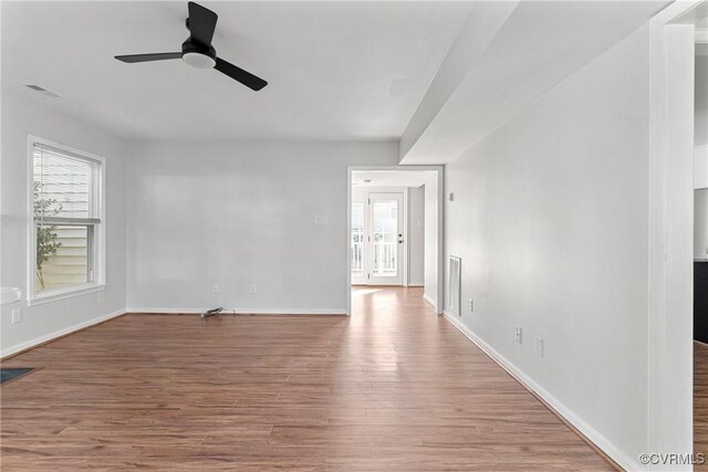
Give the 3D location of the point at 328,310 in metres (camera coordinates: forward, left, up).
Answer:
(5.22, 0.38, -1.07)

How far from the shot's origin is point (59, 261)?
4.21 metres

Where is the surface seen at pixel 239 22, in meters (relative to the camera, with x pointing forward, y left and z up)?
(2.25, 0.71, 1.33)

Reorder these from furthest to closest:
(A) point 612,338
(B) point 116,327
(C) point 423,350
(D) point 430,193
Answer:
(D) point 430,193 > (B) point 116,327 > (C) point 423,350 > (A) point 612,338

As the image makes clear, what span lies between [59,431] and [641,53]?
12.3 feet

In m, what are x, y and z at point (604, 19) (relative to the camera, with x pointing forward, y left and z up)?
(1.64, -1.14, 0.98)

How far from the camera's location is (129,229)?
207 inches

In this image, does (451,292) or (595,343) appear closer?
(595,343)

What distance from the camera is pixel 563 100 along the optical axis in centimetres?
231

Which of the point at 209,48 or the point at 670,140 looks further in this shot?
the point at 209,48

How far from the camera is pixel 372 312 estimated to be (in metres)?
5.45

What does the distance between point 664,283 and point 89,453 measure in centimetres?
299

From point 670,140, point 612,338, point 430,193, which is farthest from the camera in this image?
point 430,193

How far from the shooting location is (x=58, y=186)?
4125 millimetres

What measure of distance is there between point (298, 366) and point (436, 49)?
2774 millimetres

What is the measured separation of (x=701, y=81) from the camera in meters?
2.09

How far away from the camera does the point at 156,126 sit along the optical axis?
15.0 ft

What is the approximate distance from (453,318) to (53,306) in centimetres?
472

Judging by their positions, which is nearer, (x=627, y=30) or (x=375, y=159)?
(x=627, y=30)

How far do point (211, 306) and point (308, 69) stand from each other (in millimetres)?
3735

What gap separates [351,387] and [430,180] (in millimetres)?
4153

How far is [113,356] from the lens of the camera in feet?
11.3

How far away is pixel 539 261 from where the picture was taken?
2.62 meters
